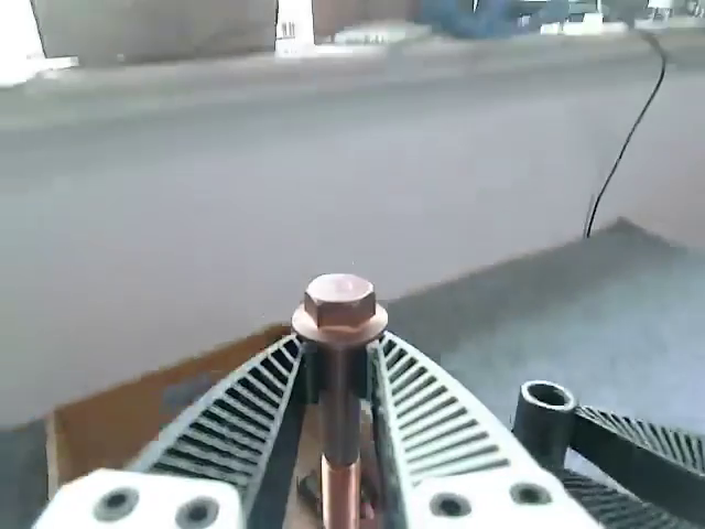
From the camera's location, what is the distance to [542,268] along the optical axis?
0.53m

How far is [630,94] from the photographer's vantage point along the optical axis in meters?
0.54

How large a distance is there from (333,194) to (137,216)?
0.15m

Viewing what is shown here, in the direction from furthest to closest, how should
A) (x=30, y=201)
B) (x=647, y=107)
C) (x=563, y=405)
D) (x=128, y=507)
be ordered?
1. (x=647, y=107)
2. (x=30, y=201)
3. (x=563, y=405)
4. (x=128, y=507)

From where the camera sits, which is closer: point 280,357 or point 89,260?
point 280,357

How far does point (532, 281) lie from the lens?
1.647 feet

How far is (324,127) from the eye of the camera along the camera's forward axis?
394 millimetres

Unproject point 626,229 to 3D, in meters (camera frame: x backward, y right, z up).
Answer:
(-0.607, 0.342, 0.035)

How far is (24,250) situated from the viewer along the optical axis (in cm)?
33.3

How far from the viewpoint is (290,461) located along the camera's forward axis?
100 mm

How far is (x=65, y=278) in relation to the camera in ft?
1.15

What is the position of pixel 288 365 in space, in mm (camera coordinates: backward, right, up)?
(-113, -13, -24)

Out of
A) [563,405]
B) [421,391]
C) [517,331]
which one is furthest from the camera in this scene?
[517,331]

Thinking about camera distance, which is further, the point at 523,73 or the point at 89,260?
the point at 523,73

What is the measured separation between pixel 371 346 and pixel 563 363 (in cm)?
33.0

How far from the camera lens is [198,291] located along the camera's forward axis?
40.2 cm

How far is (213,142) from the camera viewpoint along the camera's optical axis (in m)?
0.36

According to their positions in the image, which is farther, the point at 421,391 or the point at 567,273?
the point at 567,273

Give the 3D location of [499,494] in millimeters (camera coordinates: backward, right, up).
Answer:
(-69, 21, -32)

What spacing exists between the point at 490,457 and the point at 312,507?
0.880ft

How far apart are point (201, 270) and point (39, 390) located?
0.14 meters

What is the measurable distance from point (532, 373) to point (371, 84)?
256 millimetres

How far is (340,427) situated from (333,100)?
0.32m
